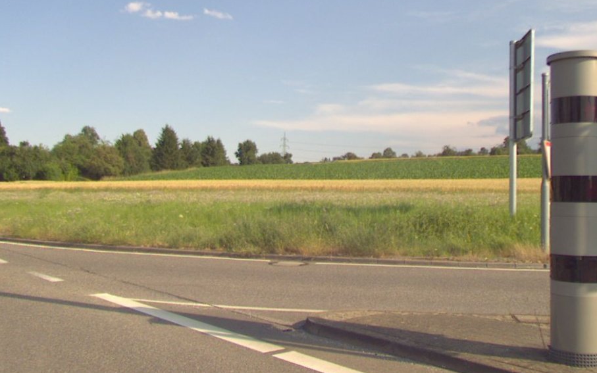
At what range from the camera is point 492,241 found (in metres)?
14.0

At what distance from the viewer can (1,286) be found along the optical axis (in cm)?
970

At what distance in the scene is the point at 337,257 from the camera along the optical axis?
12.9 m

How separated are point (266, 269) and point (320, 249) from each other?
1.92 m

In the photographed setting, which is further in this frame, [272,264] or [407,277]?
[272,264]

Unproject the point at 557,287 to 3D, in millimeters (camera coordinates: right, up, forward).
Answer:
(3788, -1436, 9655)

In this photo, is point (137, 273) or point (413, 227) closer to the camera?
point (137, 273)

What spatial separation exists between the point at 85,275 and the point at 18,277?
1031 mm

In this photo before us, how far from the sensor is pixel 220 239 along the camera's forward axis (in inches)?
565

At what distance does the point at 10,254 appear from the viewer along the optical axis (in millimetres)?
14147

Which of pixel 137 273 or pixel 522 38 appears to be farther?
pixel 522 38

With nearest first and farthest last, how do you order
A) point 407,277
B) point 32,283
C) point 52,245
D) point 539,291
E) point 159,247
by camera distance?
1. point 539,291
2. point 32,283
3. point 407,277
4. point 159,247
5. point 52,245

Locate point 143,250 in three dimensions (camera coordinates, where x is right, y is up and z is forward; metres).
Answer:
(-3.43, -1.37, 14.54)

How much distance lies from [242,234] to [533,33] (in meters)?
8.20

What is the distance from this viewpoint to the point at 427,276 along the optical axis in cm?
1077

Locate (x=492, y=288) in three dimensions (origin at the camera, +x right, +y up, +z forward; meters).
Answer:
(2.81, -1.44, 9.58)

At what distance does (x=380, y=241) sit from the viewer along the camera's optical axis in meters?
13.2

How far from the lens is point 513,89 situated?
57.9 feet

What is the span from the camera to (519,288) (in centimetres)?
955

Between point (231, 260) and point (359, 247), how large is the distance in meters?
2.55

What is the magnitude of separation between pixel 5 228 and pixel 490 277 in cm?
1483

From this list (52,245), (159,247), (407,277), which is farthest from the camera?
(52,245)

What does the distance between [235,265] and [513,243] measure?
18.9 ft
